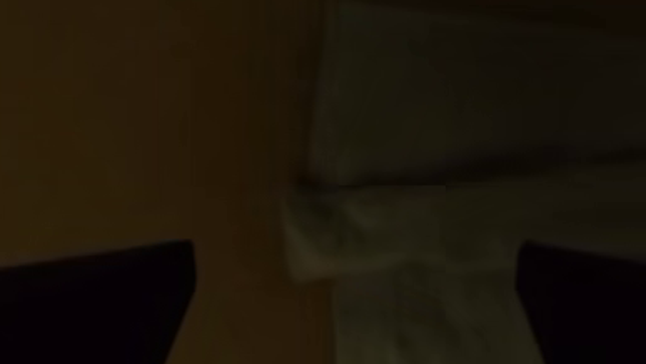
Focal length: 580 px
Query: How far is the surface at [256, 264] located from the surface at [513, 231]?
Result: 10.2 cm.
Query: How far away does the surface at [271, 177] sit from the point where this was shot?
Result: 22.7 cm.
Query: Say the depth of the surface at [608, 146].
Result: 23.8 cm.
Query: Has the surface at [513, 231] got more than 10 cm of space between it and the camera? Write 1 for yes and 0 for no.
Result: 1
